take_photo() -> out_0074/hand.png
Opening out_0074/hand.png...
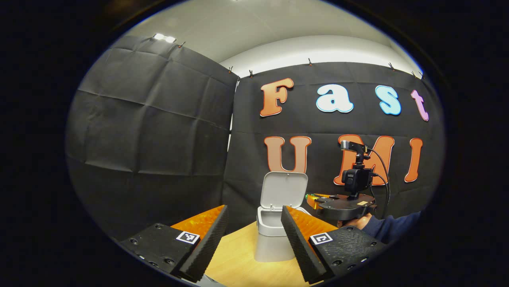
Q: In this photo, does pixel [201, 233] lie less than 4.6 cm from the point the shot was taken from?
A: nope
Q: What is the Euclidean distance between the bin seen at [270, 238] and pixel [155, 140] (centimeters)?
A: 80.0 cm
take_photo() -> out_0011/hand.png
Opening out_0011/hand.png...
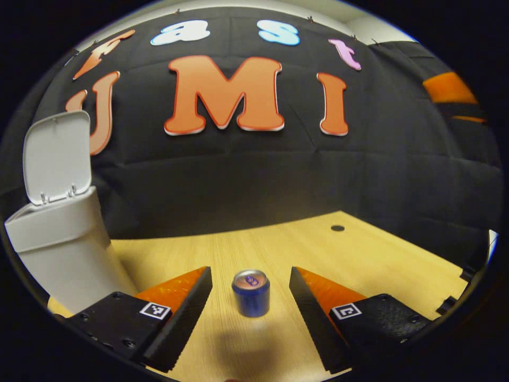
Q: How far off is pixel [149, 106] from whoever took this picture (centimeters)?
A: 41.9 cm
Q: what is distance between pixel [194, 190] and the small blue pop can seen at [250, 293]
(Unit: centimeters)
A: 42.9 cm
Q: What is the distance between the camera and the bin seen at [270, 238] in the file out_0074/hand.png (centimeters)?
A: 34.2 cm
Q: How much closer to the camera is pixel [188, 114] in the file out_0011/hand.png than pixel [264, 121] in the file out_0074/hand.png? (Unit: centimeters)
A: 58.3 cm
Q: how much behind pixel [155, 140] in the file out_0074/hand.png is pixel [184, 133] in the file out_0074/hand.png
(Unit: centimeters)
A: 17.4 cm
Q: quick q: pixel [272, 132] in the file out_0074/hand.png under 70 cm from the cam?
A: nope
